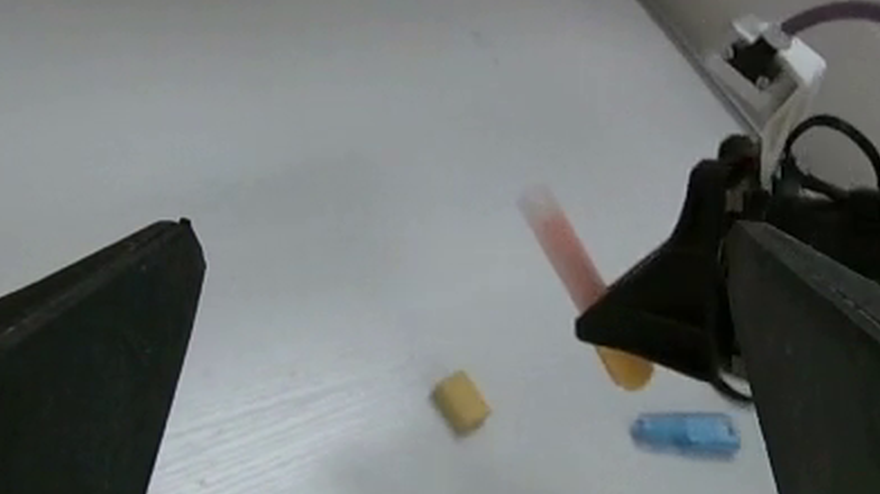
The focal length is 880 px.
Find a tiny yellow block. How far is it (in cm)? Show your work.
Location: (456, 398)
Edge pixels: (444, 379), (476, 427)
Size in pixels = √((476 − 444)² + (427 − 379)²) = 58 px
Physical size ≈ 3.5 cm
Distance from the camera = focal length × physical size / size in pixels = 880 × 3.5 / 58 = 53.1 cm
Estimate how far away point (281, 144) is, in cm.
61.7
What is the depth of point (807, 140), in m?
0.933
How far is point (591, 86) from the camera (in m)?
0.840
